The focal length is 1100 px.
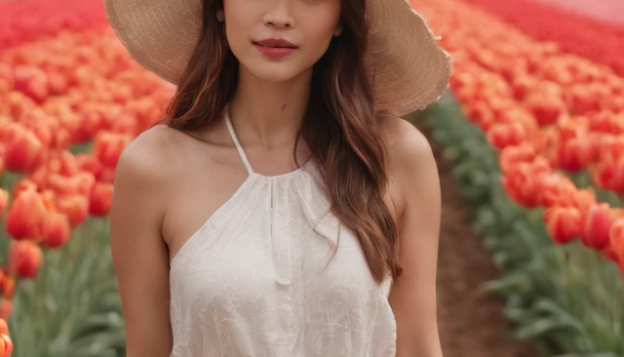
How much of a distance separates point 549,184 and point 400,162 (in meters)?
2.22

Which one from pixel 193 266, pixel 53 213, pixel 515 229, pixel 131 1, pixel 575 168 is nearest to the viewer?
pixel 193 266

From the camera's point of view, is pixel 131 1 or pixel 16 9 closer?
pixel 131 1

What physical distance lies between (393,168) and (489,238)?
15.5 feet

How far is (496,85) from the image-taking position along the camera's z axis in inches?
270

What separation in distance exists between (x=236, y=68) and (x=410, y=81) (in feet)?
1.17

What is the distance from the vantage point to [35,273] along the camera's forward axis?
132 inches

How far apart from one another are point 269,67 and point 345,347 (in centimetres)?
50

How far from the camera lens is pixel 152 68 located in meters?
2.36

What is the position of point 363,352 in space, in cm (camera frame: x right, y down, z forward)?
(9, 31, 195)

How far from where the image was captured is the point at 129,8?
2.22m

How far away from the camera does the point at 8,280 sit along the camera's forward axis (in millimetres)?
3239

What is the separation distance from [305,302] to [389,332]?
0.18 meters

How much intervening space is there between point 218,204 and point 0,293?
1.64 metres

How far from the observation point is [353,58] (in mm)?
2078

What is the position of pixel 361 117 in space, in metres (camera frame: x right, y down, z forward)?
(0.09, -0.11, 1.99)

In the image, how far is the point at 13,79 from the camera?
6.36m

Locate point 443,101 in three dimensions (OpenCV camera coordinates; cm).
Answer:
(137, -80, 1152)

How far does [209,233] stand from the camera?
189 centimetres

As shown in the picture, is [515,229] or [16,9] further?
[16,9]

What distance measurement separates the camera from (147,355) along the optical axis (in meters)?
1.99

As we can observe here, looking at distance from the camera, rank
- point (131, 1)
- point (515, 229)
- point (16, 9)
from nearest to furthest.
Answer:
point (131, 1), point (515, 229), point (16, 9)

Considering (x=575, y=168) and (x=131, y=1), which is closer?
(x=131, y=1)
